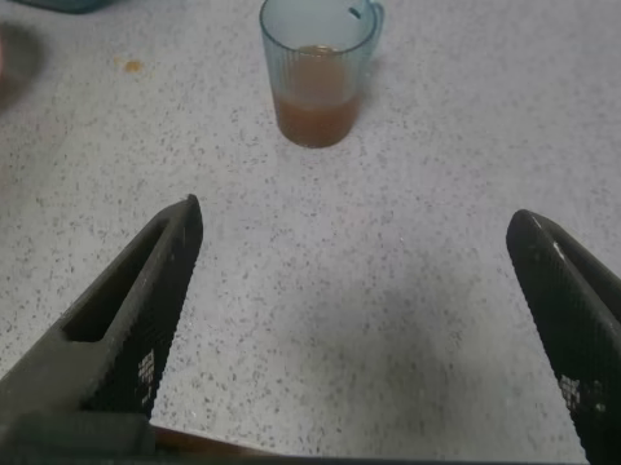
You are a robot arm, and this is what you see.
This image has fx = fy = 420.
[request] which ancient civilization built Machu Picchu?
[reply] The Inca civilization built Machu Picchu.
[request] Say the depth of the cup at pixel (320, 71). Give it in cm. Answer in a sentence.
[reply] The cup at pixel (320, 71) appears at a camera distance of 30 cm.
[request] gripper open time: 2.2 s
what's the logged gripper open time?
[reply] 2.2 s
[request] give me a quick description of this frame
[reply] A view between two dark gripper fingers of a speckled pale surface, with a translucent bluish cup holding some brownish liquid and parts of other objects at the left and top-left edges.
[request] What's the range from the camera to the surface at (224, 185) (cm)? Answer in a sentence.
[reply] Judging by eye, the surface at (224, 185) is 36 cm from the camera.
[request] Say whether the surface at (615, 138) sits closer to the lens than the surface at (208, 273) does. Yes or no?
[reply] no
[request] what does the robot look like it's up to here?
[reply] It seems to be approaching a cup with its gripper open, possibly to pick it up.
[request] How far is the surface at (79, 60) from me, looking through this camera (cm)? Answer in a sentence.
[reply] In camera coordinates, the surface at (79, 60) has a depth of 43 cm.
